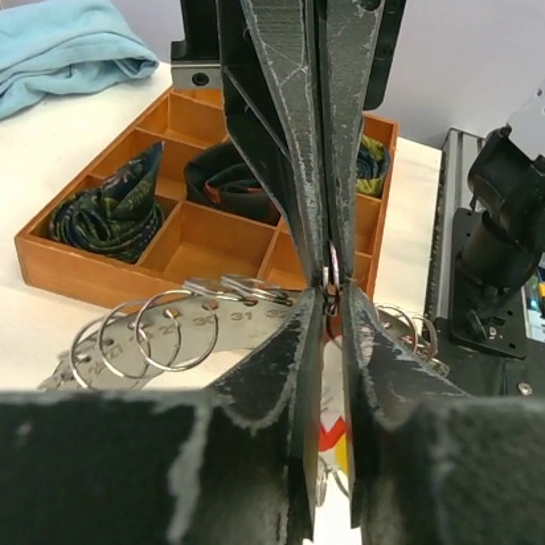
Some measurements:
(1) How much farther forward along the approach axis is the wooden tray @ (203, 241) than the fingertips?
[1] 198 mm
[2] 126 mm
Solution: [1] 198 mm
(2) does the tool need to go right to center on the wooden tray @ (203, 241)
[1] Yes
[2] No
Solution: [2] No
